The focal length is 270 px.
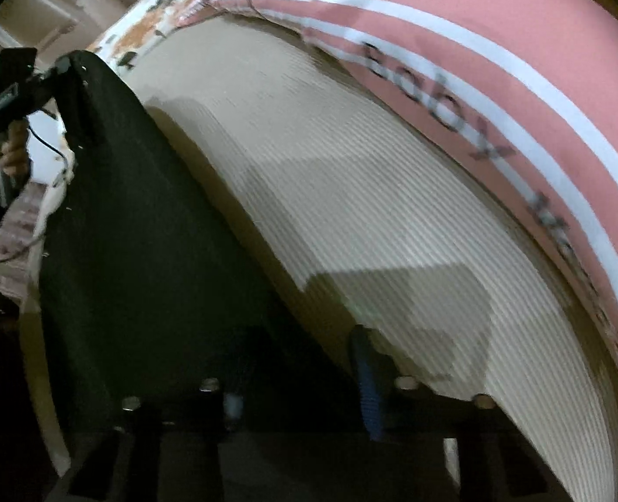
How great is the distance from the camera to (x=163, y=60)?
1.147 ft

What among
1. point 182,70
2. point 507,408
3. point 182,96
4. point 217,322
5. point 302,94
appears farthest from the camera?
point 182,70

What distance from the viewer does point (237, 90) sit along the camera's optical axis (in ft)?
0.685

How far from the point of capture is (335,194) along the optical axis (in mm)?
144

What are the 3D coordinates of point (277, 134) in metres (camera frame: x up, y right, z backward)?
(0.081, -0.021, -0.173)

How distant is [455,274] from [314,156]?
0.339 ft

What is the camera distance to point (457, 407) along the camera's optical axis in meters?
0.060

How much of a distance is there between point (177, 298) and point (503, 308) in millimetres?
174

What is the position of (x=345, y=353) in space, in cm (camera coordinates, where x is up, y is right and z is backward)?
(-4.8, 1.7, -11.9)

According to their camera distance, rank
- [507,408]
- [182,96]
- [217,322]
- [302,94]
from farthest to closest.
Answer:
[182,96]
[302,94]
[217,322]
[507,408]

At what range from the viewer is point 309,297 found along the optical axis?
0.442 ft

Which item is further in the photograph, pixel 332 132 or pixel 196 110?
pixel 196 110

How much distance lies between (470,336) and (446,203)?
0.065m

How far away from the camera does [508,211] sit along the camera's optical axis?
106 millimetres

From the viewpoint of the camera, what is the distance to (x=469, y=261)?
11.0cm

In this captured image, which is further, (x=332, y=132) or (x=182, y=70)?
(x=182, y=70)

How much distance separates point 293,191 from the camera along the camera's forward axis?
15.5cm

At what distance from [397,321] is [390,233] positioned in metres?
0.042

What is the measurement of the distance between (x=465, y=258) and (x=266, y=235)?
0.352ft

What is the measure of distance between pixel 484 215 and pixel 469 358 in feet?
0.223

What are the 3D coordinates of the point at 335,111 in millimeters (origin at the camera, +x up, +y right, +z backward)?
(92, 17, -160)

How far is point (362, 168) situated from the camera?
0.142 meters

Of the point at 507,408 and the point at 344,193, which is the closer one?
the point at 507,408
